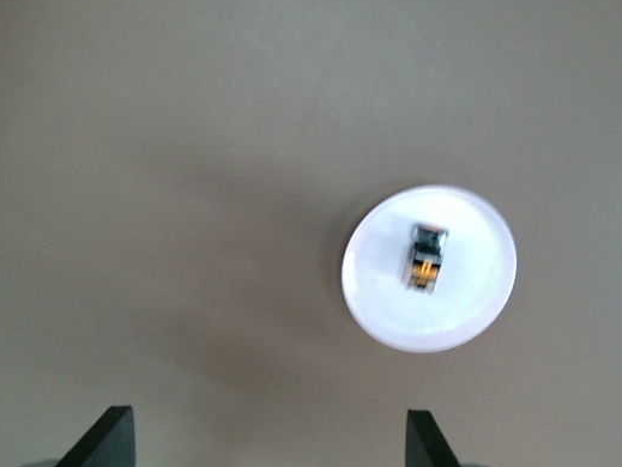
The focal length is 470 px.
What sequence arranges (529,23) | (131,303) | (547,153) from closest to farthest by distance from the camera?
(529,23) < (547,153) < (131,303)

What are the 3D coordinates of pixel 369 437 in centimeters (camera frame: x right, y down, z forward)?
(7.3, 25.5, 56.8)

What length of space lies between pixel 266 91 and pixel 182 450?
450 millimetres

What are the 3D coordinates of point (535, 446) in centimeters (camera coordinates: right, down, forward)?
(27.9, 26.5, 56.7)

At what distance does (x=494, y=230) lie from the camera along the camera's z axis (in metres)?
0.489

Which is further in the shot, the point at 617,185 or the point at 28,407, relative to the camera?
the point at 28,407

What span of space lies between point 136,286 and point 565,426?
0.542 meters

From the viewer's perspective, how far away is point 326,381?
0.550 metres

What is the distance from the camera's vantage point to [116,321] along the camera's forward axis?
534mm

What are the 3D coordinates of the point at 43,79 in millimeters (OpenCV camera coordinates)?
(-271, -156, 469)

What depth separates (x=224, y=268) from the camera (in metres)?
0.516

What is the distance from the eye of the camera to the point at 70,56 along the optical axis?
1.521 ft

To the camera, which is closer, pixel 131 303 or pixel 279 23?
pixel 279 23

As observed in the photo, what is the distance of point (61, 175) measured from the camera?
0.493 metres

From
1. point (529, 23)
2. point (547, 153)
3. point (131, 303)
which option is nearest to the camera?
point (529, 23)

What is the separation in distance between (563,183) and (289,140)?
289 millimetres

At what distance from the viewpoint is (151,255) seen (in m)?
0.514

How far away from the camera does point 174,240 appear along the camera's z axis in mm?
509

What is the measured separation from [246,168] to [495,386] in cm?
38.6

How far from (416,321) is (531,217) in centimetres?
16.6

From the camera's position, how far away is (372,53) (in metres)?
0.459

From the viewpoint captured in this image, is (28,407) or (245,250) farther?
(28,407)

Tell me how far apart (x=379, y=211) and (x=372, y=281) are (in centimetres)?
8.0
